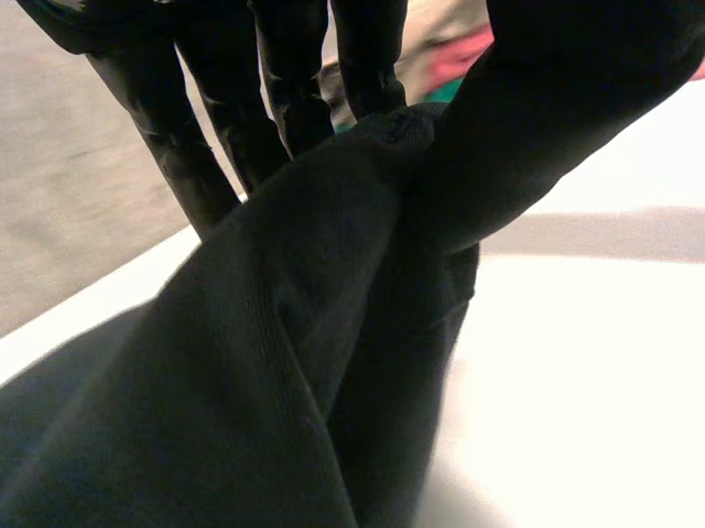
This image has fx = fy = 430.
From the lens, point column 17, row 351 is about 50.5 cm away.
From the lens, point column 84, row 231 is about 62.6 cm away.
From the lens, point column 52, row 73 is about 57.9 cm away.
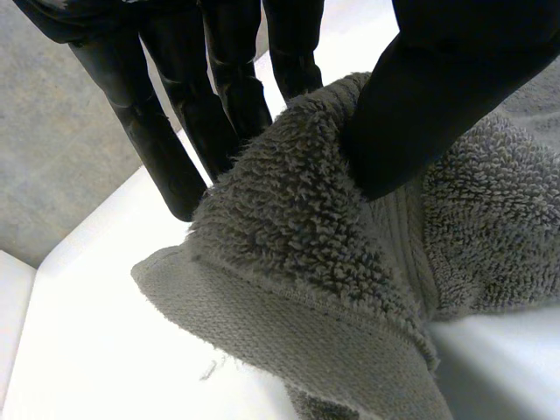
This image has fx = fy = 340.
From the lens, point column 447, row 344 is about 16.3 cm away.
From the lens, point column 369, row 69 is about 41.1 cm away.
From the lens, point column 187, row 378 is about 25.6 cm away.
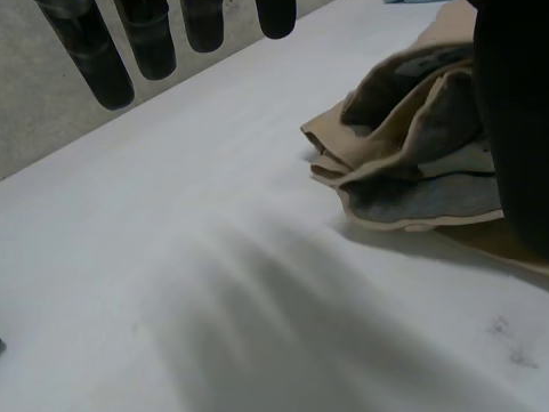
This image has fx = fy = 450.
From the lens, point column 171, row 158 is about 45.3 cm away.
From the lens, point column 387, row 410 is about 15.9 cm away.
From the lens, point column 253, row 344 is about 21.0 cm away.
